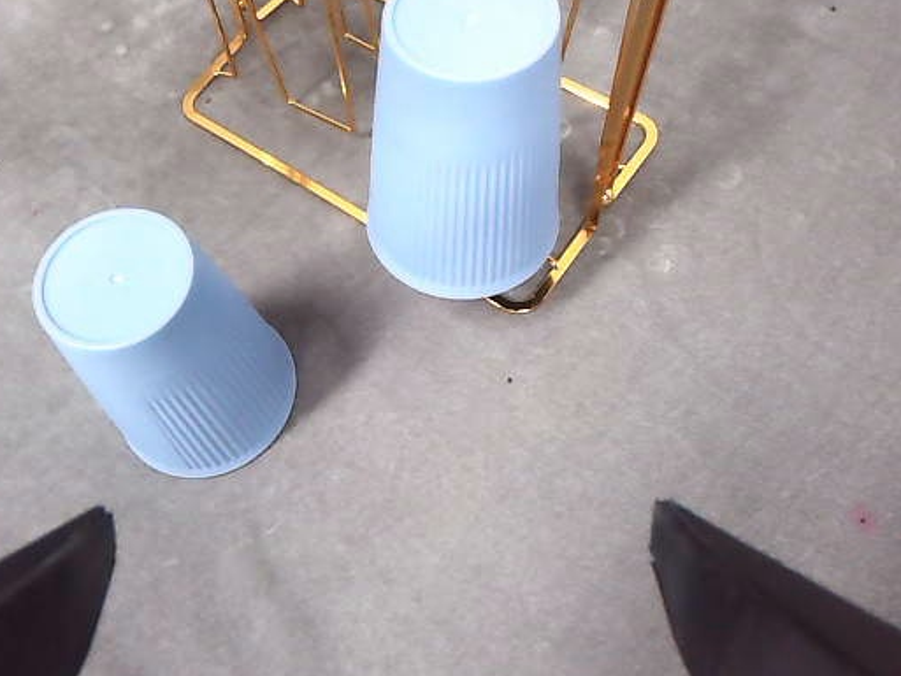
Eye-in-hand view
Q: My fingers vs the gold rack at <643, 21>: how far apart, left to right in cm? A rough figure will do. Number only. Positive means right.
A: +9
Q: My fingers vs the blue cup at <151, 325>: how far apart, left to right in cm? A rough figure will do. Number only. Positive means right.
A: -8
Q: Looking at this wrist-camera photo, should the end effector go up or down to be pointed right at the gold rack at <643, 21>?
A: up
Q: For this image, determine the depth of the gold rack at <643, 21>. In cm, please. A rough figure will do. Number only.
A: 27
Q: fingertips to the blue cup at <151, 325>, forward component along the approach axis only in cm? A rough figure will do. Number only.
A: 14
